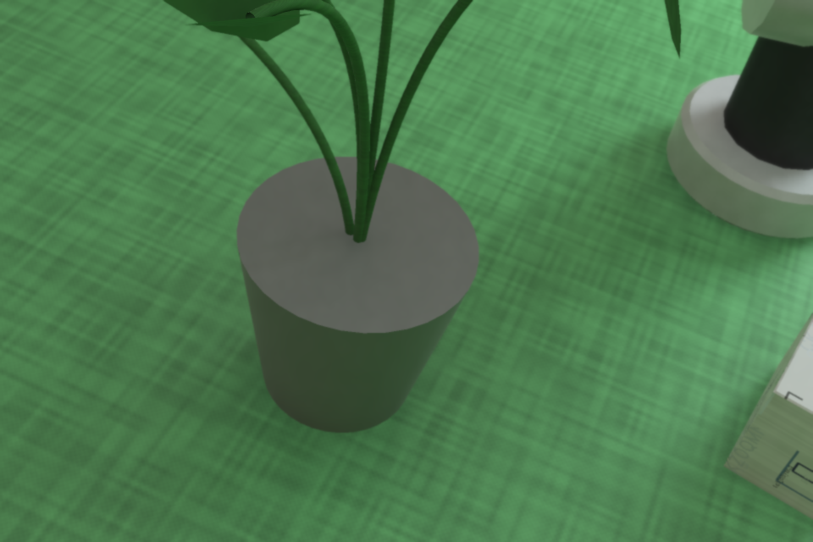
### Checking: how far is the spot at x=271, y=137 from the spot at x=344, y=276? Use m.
0.211 m.

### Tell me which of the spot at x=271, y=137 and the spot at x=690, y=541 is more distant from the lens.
The spot at x=271, y=137.

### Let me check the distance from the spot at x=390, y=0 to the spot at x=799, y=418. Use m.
0.258 m.

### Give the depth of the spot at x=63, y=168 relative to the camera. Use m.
0.584 m.

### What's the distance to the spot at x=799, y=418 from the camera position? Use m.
0.470 m.

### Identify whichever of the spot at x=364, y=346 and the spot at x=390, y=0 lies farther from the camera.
The spot at x=364, y=346.

